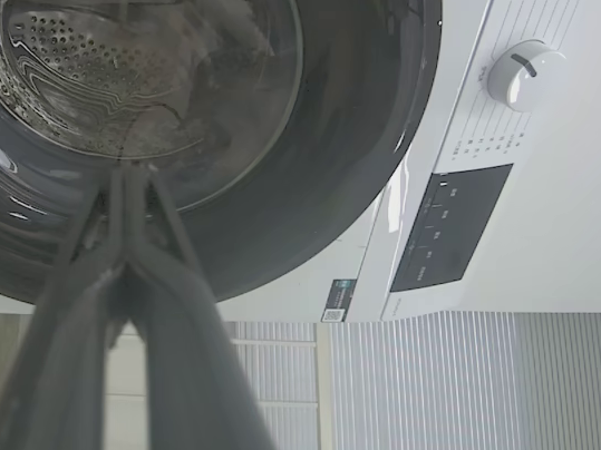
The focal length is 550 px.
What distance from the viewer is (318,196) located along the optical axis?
501 mm

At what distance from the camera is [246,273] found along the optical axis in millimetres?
535

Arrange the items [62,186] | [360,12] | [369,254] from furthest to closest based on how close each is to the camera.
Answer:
[369,254] → [62,186] → [360,12]

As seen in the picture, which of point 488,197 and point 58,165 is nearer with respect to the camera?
point 58,165

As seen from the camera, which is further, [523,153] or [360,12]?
[523,153]

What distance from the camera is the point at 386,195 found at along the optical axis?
0.564 metres

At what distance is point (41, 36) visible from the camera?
437mm

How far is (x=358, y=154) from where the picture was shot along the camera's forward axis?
0.479 m

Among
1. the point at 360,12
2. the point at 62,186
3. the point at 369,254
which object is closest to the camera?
the point at 360,12

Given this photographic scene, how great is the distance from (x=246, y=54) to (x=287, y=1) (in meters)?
0.058

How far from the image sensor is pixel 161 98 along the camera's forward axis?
1.616 ft

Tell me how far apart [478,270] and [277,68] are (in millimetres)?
364

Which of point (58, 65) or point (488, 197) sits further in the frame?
point (488, 197)

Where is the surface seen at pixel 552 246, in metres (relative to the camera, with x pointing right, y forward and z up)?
(0.269, 0.713, -0.020)

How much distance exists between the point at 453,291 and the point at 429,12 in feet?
1.202

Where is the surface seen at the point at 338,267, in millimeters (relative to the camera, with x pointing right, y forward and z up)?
(35, 616, -43)

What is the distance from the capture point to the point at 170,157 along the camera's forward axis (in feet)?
1.703

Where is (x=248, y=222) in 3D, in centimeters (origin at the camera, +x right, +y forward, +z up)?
(-4.9, 51.7, 0.2)

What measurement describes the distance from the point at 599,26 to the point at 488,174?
0.512ft

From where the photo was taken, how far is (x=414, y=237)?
2.020 ft

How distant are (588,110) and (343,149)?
25.3 centimetres

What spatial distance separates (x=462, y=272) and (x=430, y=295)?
4.2 cm

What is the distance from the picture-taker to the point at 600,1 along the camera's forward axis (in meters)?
0.507
